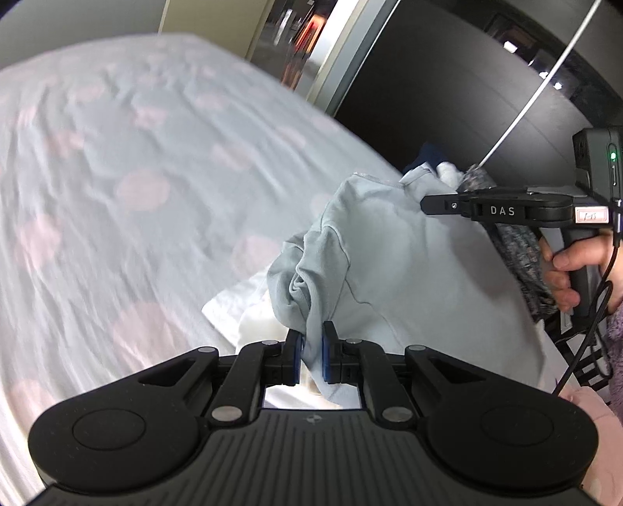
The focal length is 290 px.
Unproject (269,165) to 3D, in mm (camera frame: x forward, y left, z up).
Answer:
(411, 63, 136)

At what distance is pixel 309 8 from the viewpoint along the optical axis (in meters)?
2.568

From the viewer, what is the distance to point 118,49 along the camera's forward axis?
1.753 ft

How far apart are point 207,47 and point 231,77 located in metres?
0.301

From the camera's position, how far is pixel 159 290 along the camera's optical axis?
0.244 metres

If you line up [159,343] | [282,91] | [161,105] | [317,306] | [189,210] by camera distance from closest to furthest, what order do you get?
1. [317,306]
2. [159,343]
3. [189,210]
4. [161,105]
5. [282,91]

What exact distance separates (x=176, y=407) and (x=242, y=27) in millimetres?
2134

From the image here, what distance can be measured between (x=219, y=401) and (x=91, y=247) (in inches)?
10.59

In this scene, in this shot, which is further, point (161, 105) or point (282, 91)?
point (282, 91)

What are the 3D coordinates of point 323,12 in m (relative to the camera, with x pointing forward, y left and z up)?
(2.407, -0.118, 2.752)

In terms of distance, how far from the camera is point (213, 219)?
322 mm

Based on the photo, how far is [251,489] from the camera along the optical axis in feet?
0.129

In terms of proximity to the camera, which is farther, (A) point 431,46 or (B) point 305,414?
(A) point 431,46

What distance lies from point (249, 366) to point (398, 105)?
5.282ft

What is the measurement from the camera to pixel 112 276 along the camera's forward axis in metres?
0.231

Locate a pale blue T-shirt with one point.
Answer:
(389, 257)

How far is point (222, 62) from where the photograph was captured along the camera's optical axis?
2.062 feet

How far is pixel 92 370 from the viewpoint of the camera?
0.174 metres
